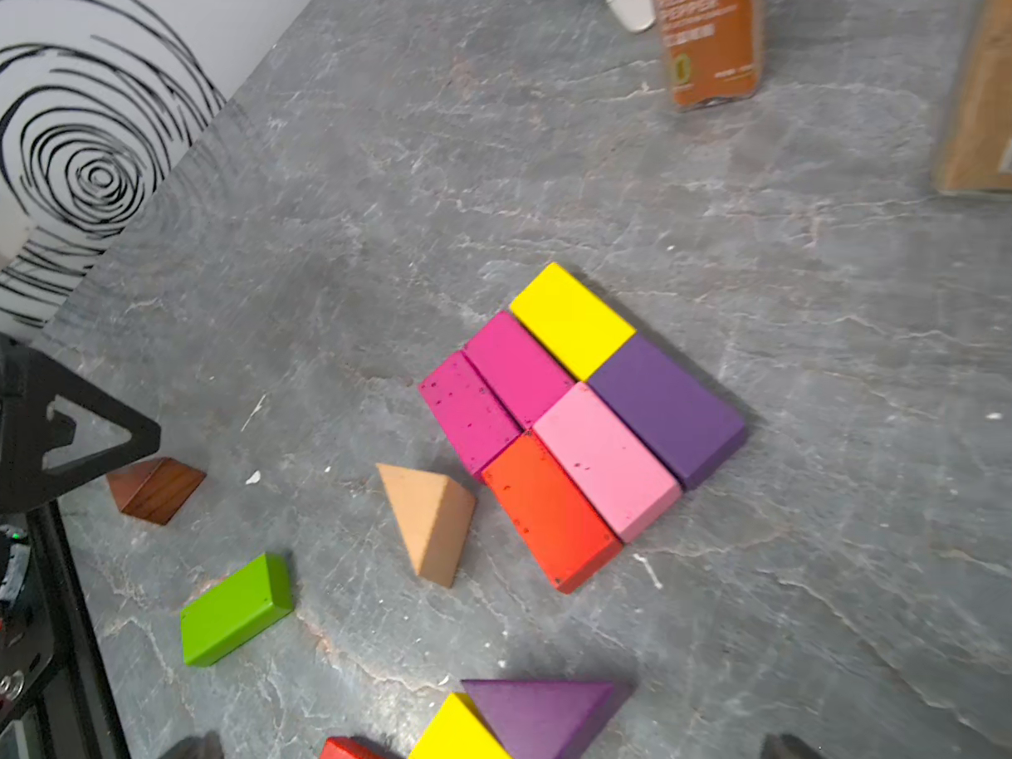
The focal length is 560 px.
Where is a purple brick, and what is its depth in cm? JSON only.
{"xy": [686, 424], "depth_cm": 21.5}
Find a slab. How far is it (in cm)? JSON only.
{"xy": [631, 491], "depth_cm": 21.5}
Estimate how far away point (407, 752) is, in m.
0.23
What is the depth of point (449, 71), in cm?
39.3
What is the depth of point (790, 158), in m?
0.25
